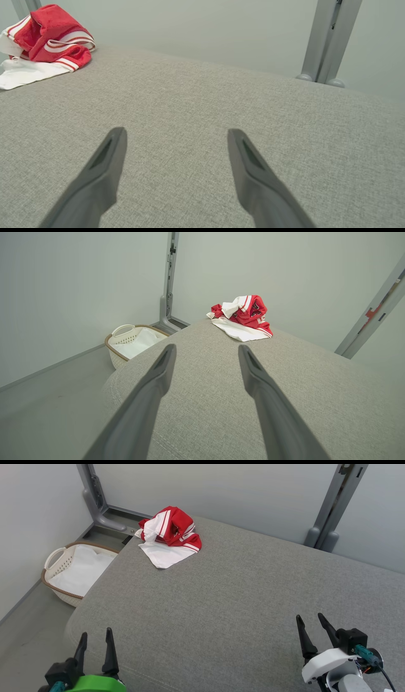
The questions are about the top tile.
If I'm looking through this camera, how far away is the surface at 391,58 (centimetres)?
Somewhere near 56.6 cm.

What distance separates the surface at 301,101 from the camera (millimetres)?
317 mm, roughly.

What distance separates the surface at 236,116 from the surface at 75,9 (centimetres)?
Best guess: 84.9 cm.

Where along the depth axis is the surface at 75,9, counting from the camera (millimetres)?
864 mm from the camera.

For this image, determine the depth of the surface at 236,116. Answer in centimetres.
The depth is 28.9 cm.

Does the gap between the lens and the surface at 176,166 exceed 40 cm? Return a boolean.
false

